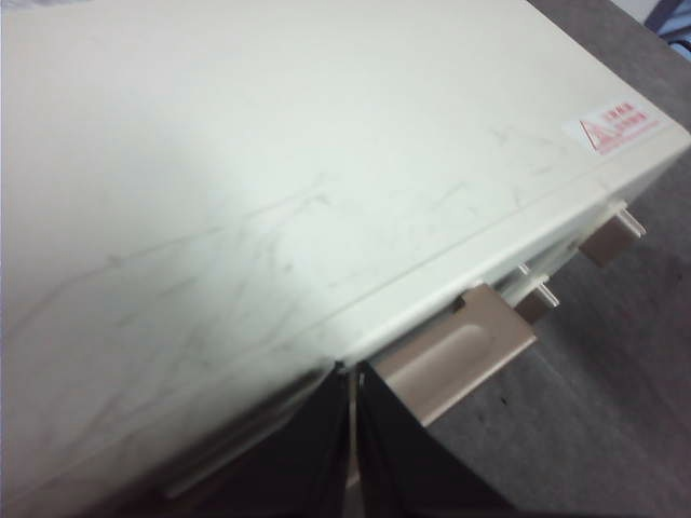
Input: point <584, 133> further than 300 mm from cam
Output: No
Input: Taking depth into account, what's the distance between the handle seen at <459, 366> and point <584, 133>, in mm? Roughly is fine. Reply in plain English.
Output: I get 124 mm.
Input: quick check: point <565, 422> or point <89, 411> closer to cam? Reply in plain English.
Output: The closer one is point <89, 411>.
Input: Give the depth of the handle seen at <459, 366> relative to the camera. Answer in mm. Roughly is fine. Reply in plain English.
Output: The depth is 152 mm.
Input: What distance is point <459, 397> from the camera at, in mm? Roughly is fine. Reply in plain English.
Output: 147 mm or so.
Input: Give me the depth of point <464, 338>. Answer in mm. Roughly is fine. Reply in plain English.
Output: 158 mm.
Input: Point <41, 273> — depth, in mm? Roughly is fine. Reply in plain English.
Output: I'd say 127 mm.
